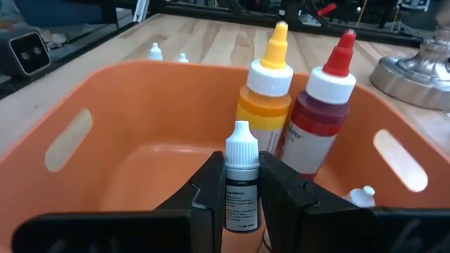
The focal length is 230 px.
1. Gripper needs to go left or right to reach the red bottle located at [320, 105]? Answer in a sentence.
Relative to the end effector, the red bottle located at [320, 105] falls on the right.
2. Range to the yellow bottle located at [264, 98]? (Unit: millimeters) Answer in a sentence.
Looking through the camera, the yellow bottle located at [264, 98] is about 139 mm away.
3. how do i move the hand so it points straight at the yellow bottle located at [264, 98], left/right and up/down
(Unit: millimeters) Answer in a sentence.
The horizontal and vertical correction to target the yellow bottle located at [264, 98] is 14 mm right and 22 mm up.
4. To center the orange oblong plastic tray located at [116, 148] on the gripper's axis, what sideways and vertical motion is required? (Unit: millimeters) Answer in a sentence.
The in-plane displacement from the gripper axis to the orange oblong plastic tray located at [116, 148] amounts to 95 mm left and 24 mm down.
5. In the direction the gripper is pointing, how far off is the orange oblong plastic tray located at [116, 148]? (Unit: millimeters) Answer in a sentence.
To be level with the orange oblong plastic tray located at [116, 148], the gripper must still advance 64 mm.
